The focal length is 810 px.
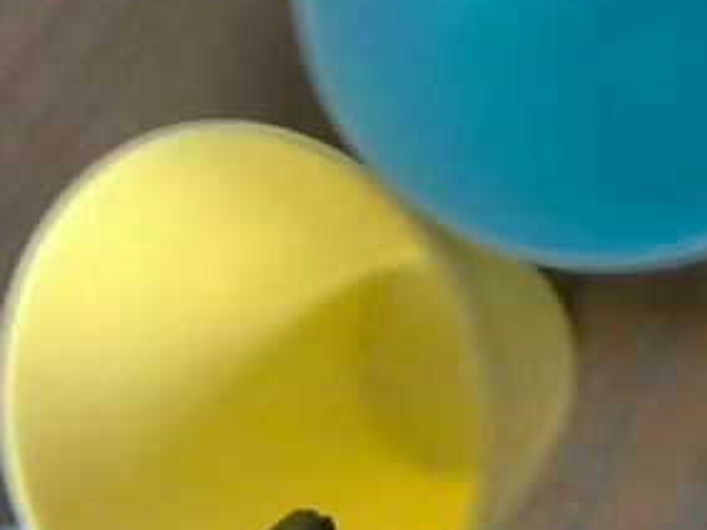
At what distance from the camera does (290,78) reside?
207mm

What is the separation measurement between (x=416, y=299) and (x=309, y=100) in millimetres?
58

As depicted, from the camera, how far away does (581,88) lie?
0.166m

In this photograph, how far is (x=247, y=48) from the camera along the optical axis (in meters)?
0.214

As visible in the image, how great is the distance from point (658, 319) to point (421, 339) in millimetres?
53

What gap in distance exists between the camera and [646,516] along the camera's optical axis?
0.526 feet

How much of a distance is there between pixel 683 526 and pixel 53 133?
0.196m

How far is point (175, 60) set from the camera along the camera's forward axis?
0.737ft

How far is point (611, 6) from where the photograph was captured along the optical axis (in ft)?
0.540

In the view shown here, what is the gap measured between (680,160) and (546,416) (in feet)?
0.200

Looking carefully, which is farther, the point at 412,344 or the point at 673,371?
the point at 412,344

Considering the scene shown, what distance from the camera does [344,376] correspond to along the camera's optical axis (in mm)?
187

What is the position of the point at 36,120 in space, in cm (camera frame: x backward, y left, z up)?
(-24.8, 8.7, 4.0)

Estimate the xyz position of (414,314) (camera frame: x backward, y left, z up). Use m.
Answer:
(-0.183, -0.014, -0.011)

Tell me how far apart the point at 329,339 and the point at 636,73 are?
0.290ft

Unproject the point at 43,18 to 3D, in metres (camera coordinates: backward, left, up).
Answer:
(-0.248, 0.084, 0.069)

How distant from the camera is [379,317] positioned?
0.612ft

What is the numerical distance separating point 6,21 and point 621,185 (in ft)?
0.610

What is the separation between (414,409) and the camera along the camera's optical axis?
183mm
